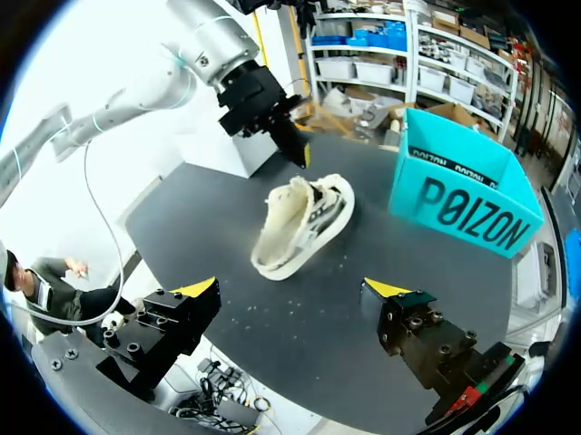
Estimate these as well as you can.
Along the camera's viewing axis, point x=391, y=75 is 1429 millimeters out.
The distance between the camera and point x=202, y=174 comes out to 607 millimeters.
Compared with point x=370, y=339, point x=182, y=275 is farther from the lens by 130 millimeters.
In this image, the depth of point x=260, y=82 is roughly 200 millimeters.
The estimated depth of point x=300, y=374 from the camera is 224 millimeters.
